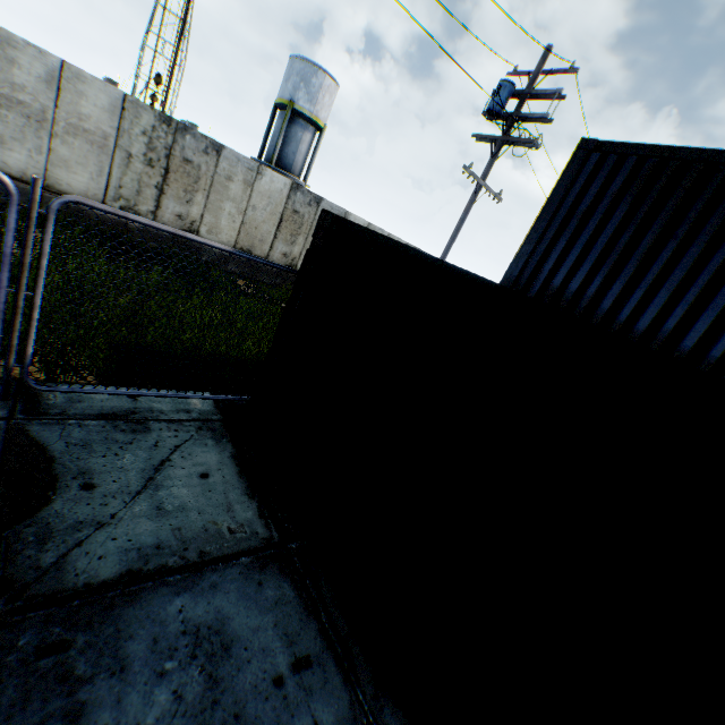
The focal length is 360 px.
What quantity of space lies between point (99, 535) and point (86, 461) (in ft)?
2.87

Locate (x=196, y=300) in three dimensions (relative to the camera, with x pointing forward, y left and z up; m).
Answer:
(7.59, 3.47, 1.29)

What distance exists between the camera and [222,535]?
3342mm

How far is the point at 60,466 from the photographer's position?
327 cm

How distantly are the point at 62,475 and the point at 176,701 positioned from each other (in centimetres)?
211

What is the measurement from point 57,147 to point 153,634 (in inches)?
450

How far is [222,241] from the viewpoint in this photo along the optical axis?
1216 cm

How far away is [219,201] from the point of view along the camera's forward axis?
11492 millimetres

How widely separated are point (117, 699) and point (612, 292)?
720 centimetres

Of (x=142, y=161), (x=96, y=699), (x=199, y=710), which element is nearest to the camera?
(x=96, y=699)

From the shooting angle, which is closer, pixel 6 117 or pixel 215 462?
pixel 215 462

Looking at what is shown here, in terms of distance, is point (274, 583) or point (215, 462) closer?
point (274, 583)

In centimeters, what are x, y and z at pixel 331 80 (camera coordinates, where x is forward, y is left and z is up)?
(2734, 235, 2123)

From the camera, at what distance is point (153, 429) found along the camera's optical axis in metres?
4.18

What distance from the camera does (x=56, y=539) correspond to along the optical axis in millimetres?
2715

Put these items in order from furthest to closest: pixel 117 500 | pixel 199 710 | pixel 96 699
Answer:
pixel 117 500 > pixel 199 710 > pixel 96 699

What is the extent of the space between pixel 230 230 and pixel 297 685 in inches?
485

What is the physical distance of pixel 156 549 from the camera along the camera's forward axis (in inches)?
117

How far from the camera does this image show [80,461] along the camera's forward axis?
3.40m

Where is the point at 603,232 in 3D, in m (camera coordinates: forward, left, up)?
(5.96, -3.96, 2.13)

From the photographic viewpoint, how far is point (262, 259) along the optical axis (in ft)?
14.4

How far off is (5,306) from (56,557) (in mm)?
2286

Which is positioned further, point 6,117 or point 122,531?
point 6,117
